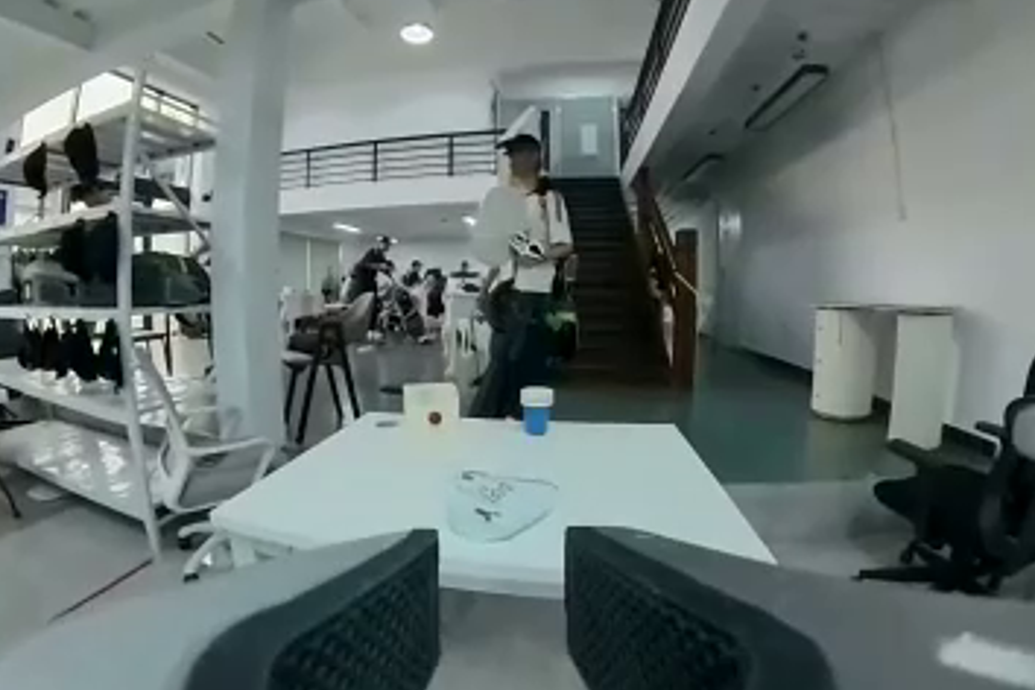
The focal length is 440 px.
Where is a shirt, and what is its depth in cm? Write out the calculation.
Pixel: (507, 211)
Edge pixels: (475, 232), (570, 245)
Size in the image = sqrt((570 - 475)^2 + (245 - 232)^2) = 96 px
Real size: about 49.4 cm
Distance from the camera = focal length * real size / size in the image = 440 * 49.4 / 96 = 226.4 cm
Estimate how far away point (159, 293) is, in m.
1.621
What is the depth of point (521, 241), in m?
2.177
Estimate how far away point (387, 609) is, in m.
0.074
